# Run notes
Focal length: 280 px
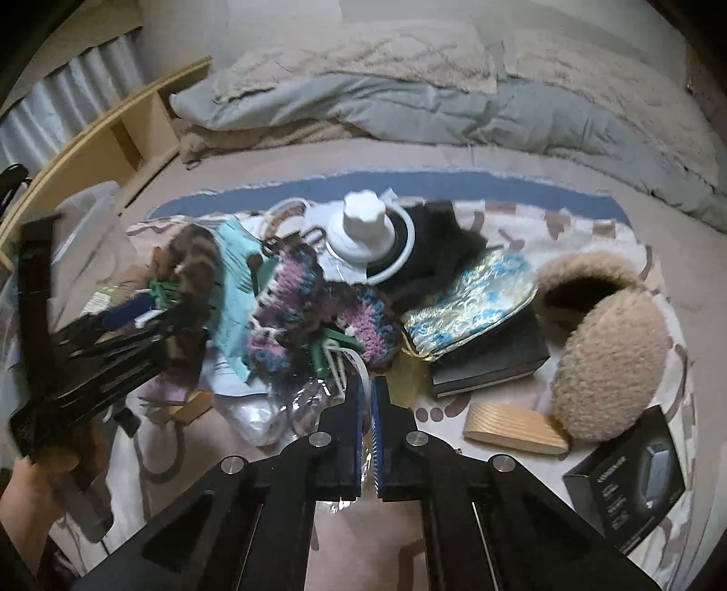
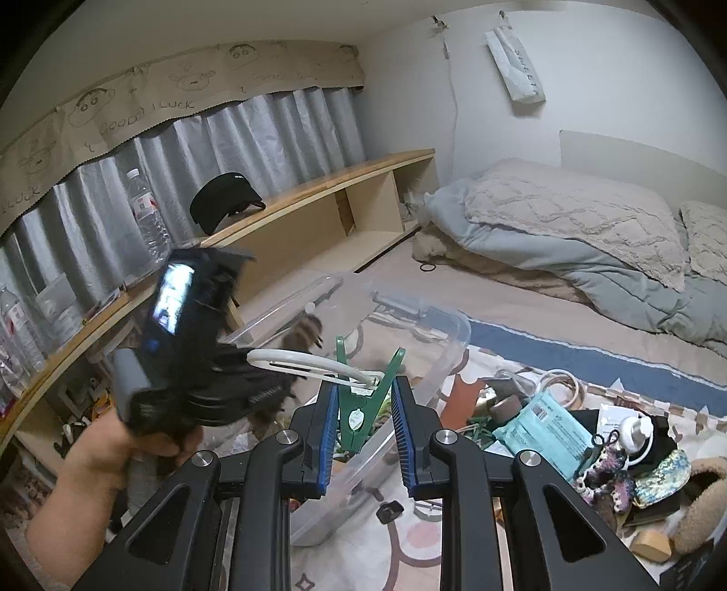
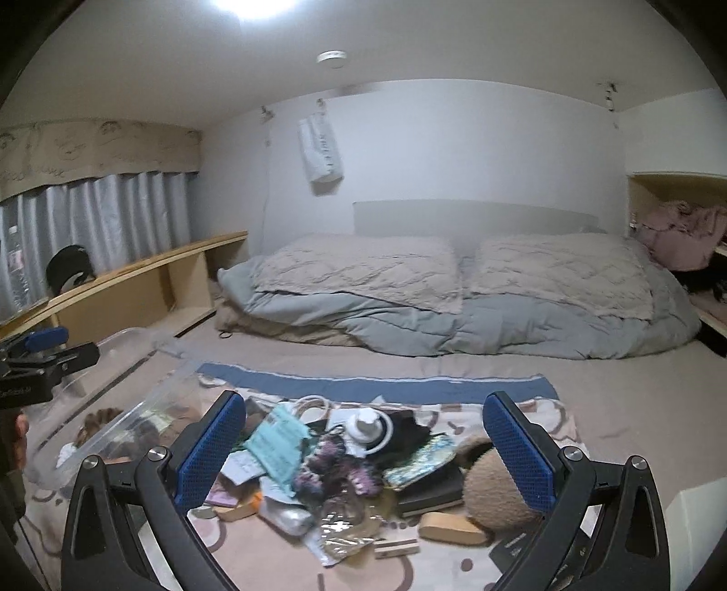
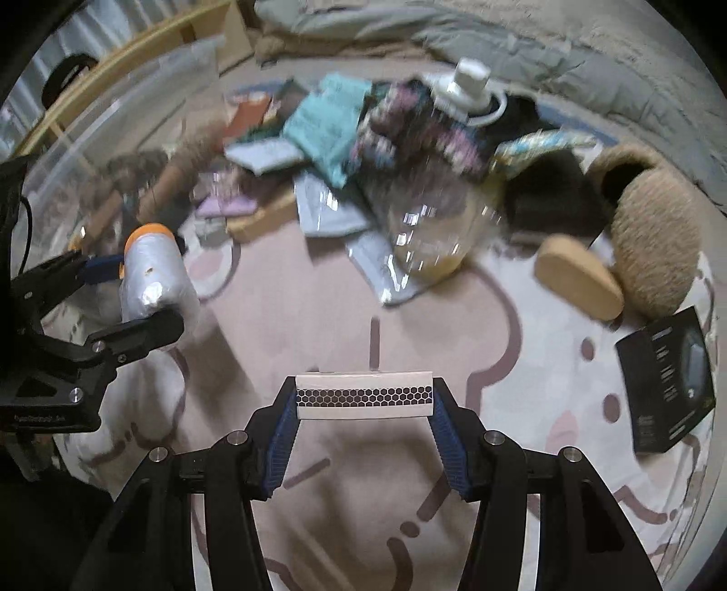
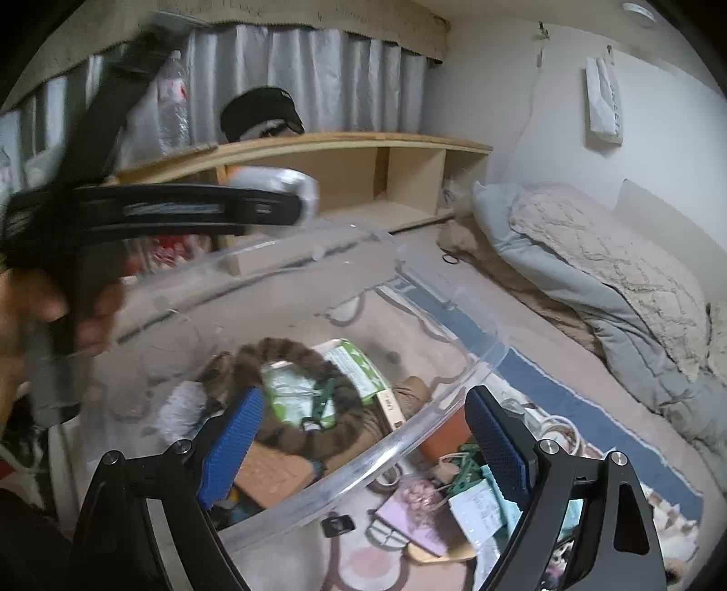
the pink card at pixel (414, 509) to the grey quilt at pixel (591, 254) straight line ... 65.1 cm
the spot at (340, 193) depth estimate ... 91.7 cm
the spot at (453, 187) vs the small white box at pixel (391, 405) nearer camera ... The small white box at pixel (391, 405)
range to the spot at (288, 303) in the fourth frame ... 22.1 cm
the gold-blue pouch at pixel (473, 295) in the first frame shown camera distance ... 17.3 cm
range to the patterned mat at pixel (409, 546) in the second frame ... 26.6 cm
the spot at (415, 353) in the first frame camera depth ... 17.5 cm
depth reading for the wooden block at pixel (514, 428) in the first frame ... 15.9 cm
